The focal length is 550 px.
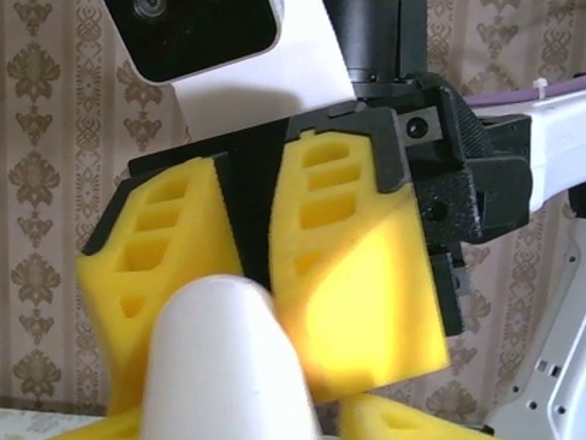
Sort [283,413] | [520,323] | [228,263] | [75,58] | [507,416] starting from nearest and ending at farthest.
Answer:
[283,413] → [228,263] → [507,416] → [75,58] → [520,323]

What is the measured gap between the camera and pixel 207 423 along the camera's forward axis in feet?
0.20

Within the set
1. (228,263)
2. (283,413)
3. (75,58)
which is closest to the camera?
(283,413)

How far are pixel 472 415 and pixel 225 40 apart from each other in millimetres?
729

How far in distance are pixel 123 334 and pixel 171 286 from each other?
1.4 cm

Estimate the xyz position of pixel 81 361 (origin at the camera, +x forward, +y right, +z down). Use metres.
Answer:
(0.731, -0.289, 0.194)

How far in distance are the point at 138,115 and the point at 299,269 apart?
0.64m

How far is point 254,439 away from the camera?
5.8 centimetres

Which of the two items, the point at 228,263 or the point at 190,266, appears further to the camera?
the point at 228,263

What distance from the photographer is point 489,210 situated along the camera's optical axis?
0.824 ft

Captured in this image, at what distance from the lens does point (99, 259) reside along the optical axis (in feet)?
0.36

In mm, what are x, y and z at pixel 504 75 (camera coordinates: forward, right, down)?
(690, 256, -175)

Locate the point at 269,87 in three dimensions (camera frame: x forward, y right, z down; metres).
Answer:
(0.169, -0.007, -0.041)

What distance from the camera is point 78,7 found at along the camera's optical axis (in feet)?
2.17

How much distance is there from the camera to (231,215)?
154 millimetres

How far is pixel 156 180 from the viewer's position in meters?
0.14

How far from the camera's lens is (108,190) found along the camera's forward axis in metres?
0.69

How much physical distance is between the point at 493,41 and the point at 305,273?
68.1cm

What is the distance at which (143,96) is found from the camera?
0.68 metres

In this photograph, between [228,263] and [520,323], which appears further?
[520,323]

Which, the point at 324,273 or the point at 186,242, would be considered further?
the point at 186,242

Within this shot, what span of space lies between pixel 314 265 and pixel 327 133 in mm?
54

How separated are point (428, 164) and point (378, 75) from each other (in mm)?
74
